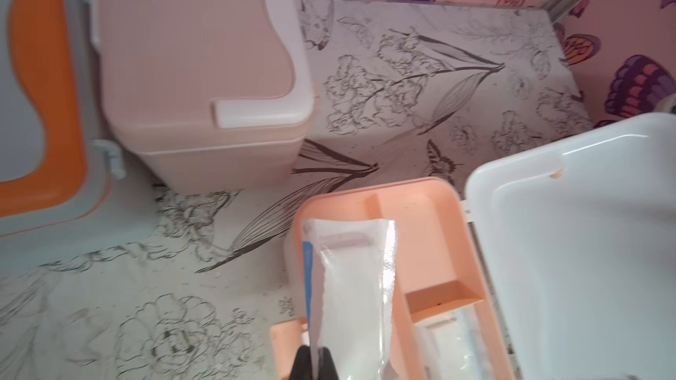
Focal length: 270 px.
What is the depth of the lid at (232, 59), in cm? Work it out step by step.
Actual size ≈ 14.3 cm
Endpoints: (102, 67), (305, 56)
Size in the image = sqrt((305 - 102)^2 + (67 - 56)^2) = 203 px
Distance from the camera = focal length * actual size / size in the image = 270 * 14.3 / 203 = 19.0 cm
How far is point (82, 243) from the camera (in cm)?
25.4
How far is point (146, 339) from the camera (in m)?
0.280
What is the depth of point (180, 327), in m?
0.289
